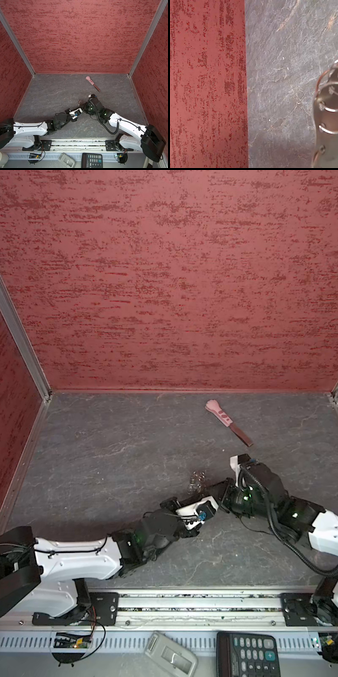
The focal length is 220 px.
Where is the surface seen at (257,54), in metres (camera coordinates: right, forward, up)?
(0.016, 0.596, 0.071)

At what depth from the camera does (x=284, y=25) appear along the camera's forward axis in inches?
18.06

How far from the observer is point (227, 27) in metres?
0.747

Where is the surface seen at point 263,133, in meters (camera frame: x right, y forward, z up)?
(0.028, 0.554, -0.113)

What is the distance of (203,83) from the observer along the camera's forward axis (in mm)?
706

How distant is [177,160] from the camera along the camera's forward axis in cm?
66.1

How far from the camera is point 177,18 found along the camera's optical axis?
703 millimetres

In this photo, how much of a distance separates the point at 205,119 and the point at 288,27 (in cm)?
38.1

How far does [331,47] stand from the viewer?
0.317 metres

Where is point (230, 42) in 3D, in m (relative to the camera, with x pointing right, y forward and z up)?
(-0.065, 0.745, 0.120)

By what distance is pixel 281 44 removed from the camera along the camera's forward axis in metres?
0.470

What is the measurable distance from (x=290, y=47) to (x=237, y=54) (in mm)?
335

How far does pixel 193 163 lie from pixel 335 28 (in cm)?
53.8

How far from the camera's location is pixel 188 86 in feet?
2.267

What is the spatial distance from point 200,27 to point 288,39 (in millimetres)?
359

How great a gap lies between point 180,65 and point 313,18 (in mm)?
446

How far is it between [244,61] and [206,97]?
0.158 m

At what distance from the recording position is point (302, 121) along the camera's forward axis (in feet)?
1.271
